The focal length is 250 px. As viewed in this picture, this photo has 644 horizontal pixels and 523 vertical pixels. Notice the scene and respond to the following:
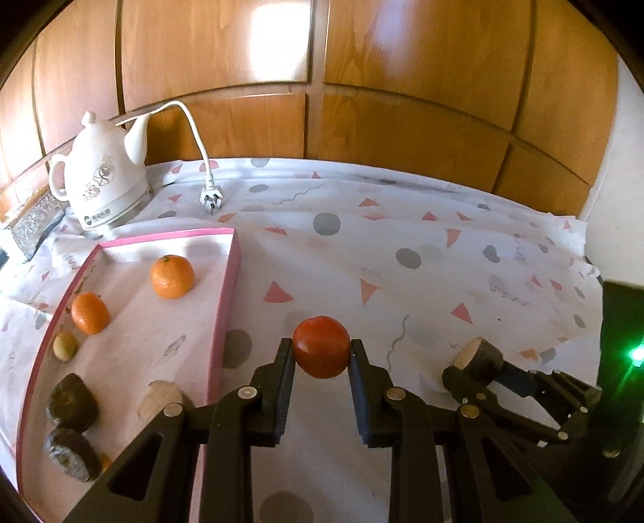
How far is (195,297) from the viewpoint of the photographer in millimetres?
195

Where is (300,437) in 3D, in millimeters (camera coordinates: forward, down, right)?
(130, 97, -12)

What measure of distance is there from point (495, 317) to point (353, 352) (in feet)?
0.649

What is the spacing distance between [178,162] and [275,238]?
0.919 ft

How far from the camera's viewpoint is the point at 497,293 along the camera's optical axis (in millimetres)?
235

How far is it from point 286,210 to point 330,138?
0.172 m

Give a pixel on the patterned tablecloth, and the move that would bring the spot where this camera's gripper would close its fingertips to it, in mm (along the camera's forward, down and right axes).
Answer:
(403, 250), offset (140, -69, 96)

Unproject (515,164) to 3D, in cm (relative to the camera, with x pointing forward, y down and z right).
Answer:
(34.2, -23.6, 40.0)

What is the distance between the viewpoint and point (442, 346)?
186 mm

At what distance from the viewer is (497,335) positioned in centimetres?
19.5

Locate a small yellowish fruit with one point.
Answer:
(65, 346)

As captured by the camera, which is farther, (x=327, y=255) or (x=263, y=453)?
(x=327, y=255)

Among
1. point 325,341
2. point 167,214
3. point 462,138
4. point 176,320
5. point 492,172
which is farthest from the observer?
point 492,172

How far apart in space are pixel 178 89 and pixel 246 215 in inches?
11.62

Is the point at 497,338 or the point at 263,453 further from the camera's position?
the point at 497,338

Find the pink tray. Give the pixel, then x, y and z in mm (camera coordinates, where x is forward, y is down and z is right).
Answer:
[226, 298], at (177, 14, -70)

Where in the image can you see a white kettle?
[101,181]

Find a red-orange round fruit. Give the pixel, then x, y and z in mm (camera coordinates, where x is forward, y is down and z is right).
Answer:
(321, 347), at (108, 30, 1)

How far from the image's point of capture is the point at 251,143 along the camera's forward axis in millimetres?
366

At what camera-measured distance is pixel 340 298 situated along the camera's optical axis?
214 mm

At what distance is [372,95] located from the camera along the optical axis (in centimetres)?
30.5

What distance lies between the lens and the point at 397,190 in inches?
14.28
